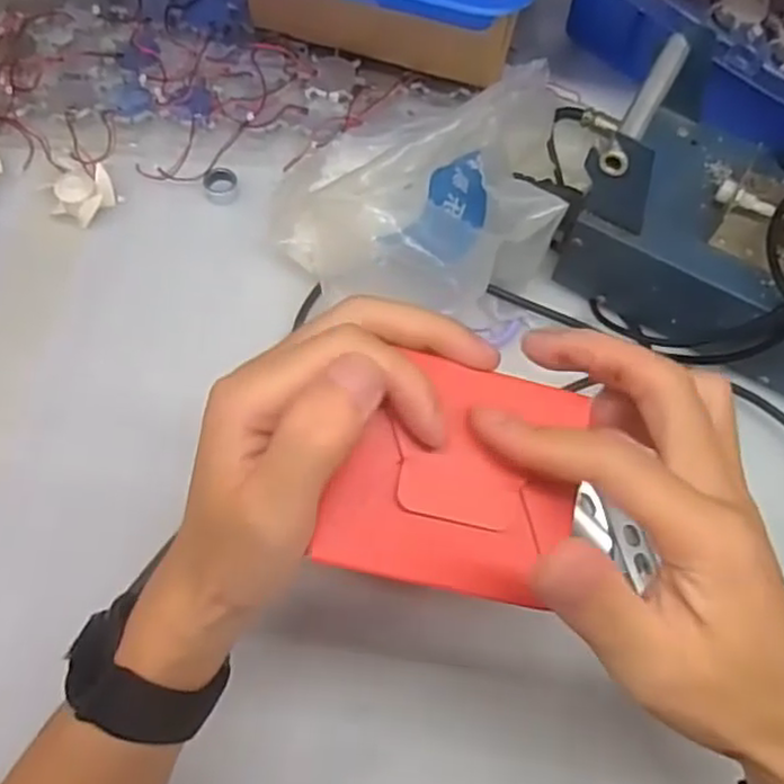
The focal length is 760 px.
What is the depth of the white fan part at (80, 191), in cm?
49.4
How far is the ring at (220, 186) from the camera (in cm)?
50.8
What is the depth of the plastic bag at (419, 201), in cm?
45.9
